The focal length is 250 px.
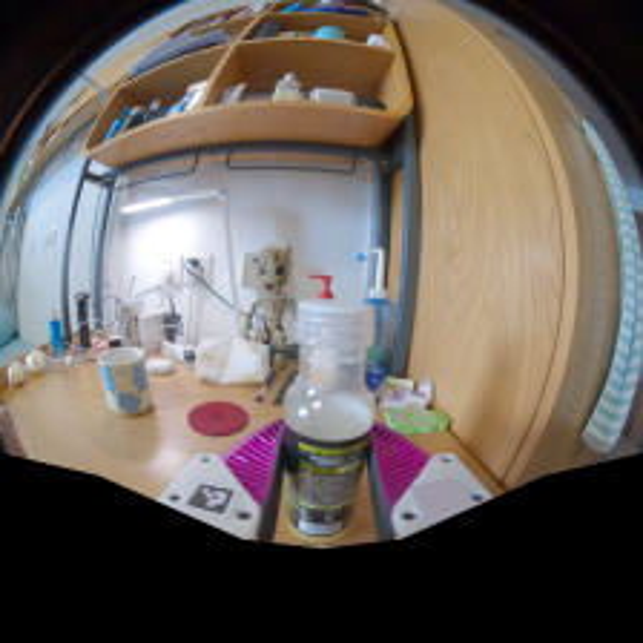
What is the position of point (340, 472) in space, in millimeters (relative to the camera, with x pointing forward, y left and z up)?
(102, -8, -72)

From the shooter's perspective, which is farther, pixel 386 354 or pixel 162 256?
pixel 162 256

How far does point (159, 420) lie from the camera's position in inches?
10.71

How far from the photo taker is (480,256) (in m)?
0.27

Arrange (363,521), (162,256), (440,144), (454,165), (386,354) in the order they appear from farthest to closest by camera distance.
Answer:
1. (162,256)
2. (386,354)
3. (440,144)
4. (454,165)
5. (363,521)

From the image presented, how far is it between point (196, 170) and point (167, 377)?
1.851 ft

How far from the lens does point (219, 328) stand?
2.109 feet

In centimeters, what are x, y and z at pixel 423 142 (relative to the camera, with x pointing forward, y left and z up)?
(37.9, -20.3, 36.1)

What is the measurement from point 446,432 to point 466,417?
4.0 cm

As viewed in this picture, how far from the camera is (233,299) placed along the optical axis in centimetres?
62.8

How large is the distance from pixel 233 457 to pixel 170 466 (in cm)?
18.5

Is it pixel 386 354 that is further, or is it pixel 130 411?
pixel 386 354

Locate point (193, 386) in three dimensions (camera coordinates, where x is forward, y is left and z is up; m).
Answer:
(0.394, 0.230, -0.117)

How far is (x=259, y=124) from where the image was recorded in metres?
0.38

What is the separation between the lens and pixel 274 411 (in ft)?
1.15

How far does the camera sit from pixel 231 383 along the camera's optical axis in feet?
1.38

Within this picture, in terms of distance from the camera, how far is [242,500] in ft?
0.21

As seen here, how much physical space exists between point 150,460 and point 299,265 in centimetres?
55.2

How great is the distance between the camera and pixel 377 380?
0.43 meters

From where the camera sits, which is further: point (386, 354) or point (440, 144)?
point (386, 354)

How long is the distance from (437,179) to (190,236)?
2.010 ft

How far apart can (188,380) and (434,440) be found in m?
0.43

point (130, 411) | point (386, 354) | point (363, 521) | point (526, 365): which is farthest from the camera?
point (386, 354)
